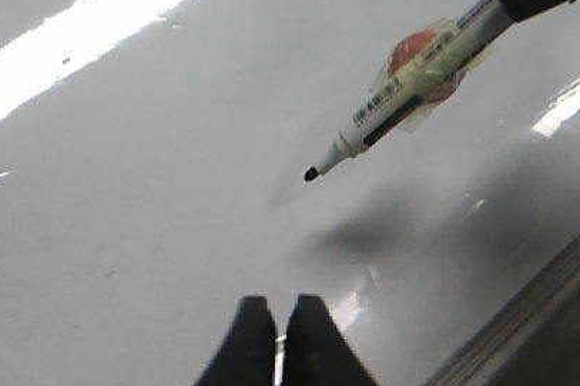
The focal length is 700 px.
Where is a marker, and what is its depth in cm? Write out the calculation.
Location: (426, 76)
Opposite edges: (335, 138), (508, 15)
Size in the image = √((508 - 335)² + (138 - 15)²) = 212 px
Real size ≈ 7.8 cm
Depth = focal length × real size / size in the image = 700 × 7.8 / 212 = 25.8 cm
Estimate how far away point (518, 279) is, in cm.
32.9
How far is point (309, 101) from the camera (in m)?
0.335
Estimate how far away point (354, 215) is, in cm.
32.0
